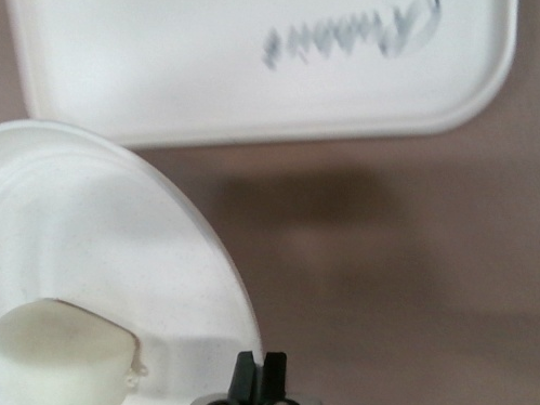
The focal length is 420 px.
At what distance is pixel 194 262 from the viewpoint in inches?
6.48

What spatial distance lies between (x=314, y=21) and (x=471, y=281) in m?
0.142

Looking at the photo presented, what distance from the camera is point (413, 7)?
0.178 m

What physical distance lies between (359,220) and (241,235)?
74 mm

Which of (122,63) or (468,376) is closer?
(468,376)

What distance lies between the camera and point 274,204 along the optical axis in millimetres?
236

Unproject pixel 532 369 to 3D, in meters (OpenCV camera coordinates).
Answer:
(0.122, 0.078, 0.184)

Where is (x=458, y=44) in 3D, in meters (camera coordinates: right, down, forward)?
(0.078, -0.065, 0.173)

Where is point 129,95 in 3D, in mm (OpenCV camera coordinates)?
(-84, -64, 259)

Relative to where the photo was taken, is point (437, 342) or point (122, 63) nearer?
point (437, 342)

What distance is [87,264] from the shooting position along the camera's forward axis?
0.611 feet

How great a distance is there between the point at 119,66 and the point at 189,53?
5.1 centimetres

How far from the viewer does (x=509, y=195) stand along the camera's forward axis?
17.7 cm

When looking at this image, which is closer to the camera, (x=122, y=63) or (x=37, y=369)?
(x=37, y=369)

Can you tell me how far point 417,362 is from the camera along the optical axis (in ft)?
0.691

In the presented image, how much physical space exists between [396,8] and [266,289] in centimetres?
16.2

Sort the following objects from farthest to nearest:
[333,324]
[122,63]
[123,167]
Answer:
1. [122,63]
2. [333,324]
3. [123,167]

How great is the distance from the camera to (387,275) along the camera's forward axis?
8.29 inches

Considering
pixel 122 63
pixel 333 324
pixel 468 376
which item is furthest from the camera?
pixel 122 63

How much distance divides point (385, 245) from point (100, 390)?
0.144m

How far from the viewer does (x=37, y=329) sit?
169mm

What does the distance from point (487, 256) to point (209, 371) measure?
0.133m

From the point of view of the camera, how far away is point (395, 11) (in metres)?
0.182
